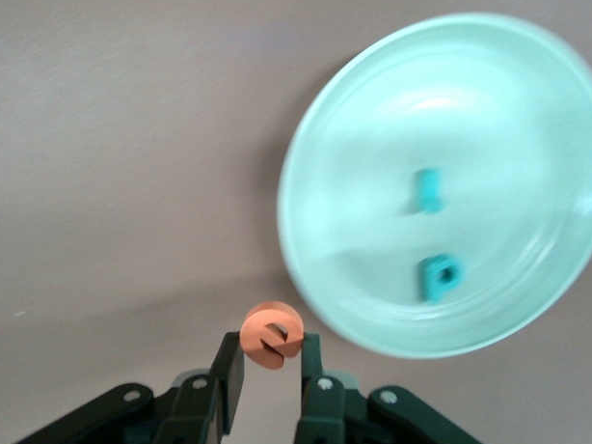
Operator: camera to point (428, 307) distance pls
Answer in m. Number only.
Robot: 0.251
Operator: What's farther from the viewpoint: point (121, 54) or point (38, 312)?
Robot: point (38, 312)
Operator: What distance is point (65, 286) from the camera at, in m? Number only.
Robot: 0.232
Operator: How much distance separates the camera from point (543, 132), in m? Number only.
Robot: 0.223
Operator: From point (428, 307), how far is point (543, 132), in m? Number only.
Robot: 0.130
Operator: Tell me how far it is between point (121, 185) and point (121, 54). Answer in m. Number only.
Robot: 0.072
